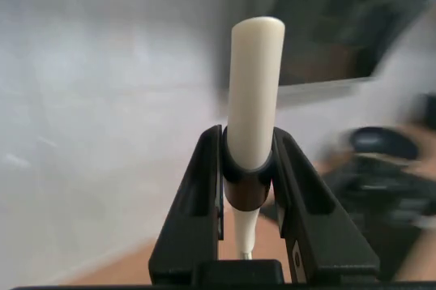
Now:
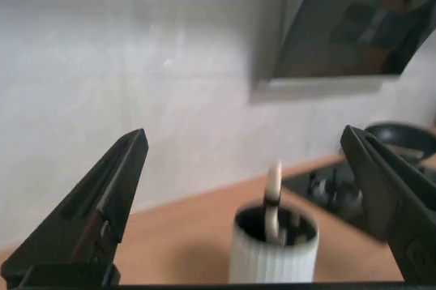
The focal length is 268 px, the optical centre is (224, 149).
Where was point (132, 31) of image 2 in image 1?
[39, 32]
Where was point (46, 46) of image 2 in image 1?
out of view
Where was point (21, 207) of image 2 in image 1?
out of view
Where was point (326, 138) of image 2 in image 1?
[306, 149]
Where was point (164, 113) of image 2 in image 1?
[104, 144]
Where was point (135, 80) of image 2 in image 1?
[53, 103]
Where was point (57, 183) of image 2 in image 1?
out of view
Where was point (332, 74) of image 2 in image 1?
[315, 80]
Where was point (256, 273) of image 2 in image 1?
out of view
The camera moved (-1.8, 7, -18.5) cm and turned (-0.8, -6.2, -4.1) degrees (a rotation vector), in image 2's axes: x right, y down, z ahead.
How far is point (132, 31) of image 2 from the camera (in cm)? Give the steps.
In image 1: (39, 32)
Lens distortion: small
With the camera's turn undone = (39, 32) rotated by (0.8, 6.2, 4.1) degrees = (86, 24)
Disparity in x = 86 - 132 = -46 px
Pixels from centre = 86 - 224 = -138 px
Depth = (focal length · move right - pixels from centre · move ahead) / disparity = (268 · (-1.8) - (-138) · (-18.5)) / (-46) = (-482.4 - 2553) / (-46) = -3035.4 / (-46) = 66.0 cm
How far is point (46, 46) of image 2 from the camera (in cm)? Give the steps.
In image 1: out of view, so can't triangulate
Depth ≈ 57.3 cm
